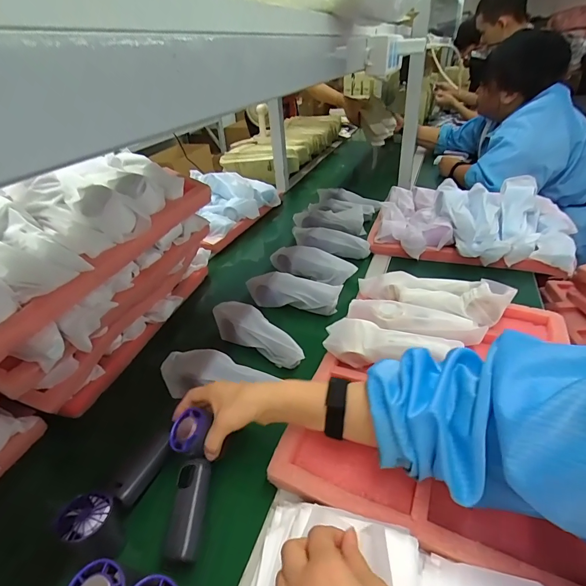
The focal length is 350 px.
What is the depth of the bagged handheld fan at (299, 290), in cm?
70.3
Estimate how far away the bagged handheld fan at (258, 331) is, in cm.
61.0
